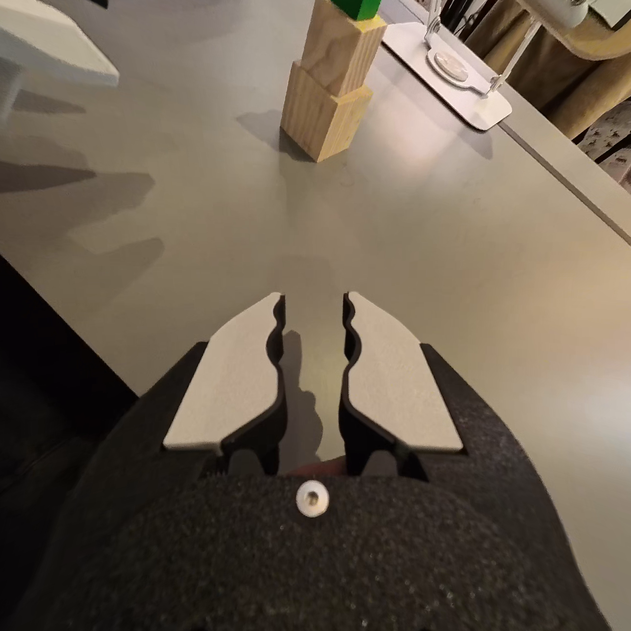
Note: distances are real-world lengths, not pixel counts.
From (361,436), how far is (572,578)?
0.137ft

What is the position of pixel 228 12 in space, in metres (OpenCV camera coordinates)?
(-0.095, -0.331, 0.289)

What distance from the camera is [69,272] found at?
0.475 feet

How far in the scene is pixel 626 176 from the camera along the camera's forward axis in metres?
2.853

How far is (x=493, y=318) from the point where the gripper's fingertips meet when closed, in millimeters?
191

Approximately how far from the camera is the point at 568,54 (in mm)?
1092

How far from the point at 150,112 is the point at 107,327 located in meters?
0.176

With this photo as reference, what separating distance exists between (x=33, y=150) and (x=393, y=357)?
244mm

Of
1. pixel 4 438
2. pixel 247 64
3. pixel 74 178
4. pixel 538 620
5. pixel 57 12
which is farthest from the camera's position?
pixel 247 64

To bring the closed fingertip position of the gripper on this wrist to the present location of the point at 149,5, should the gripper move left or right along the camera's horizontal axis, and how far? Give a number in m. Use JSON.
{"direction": "left", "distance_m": 0.158}

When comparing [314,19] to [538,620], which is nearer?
[538,620]

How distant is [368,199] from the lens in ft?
0.814

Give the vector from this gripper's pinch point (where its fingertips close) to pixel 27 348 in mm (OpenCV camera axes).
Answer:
(-252, 39, 89)

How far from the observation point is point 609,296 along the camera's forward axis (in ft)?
1.058

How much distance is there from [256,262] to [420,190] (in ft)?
0.665

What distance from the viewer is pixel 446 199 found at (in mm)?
290

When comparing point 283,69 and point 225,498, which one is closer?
point 225,498

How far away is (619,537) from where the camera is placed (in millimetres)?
194

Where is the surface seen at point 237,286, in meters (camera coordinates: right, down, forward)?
(-0.051, -0.019, 0.174)

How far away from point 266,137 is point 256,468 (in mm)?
263

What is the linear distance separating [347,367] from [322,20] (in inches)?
9.14

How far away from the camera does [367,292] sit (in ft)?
0.678

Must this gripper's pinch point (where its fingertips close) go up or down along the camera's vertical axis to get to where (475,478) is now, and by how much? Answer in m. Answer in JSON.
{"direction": "down", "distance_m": 0.044}

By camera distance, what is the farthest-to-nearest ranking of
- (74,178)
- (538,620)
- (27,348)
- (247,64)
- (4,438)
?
(247,64) → (27,348) → (4,438) → (74,178) → (538,620)

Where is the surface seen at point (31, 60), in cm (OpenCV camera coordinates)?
(-11.4, -10.3, 10.7)

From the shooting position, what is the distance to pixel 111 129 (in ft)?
0.616
